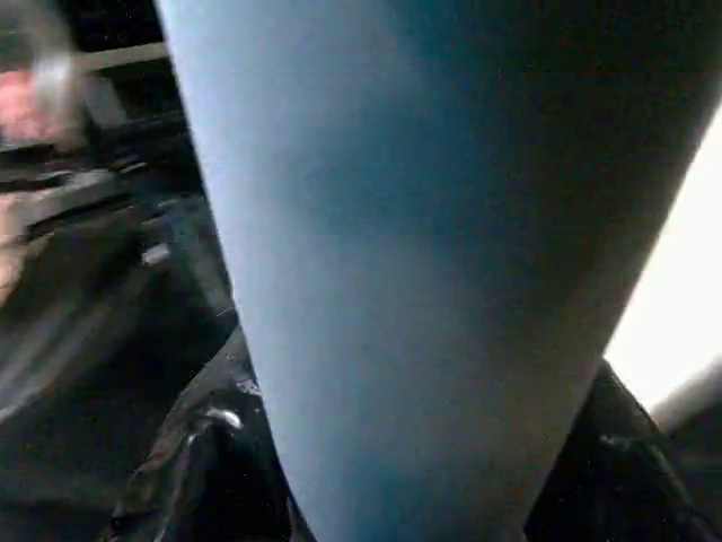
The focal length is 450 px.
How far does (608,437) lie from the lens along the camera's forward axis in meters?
0.063

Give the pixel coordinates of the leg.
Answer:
[384, 283]
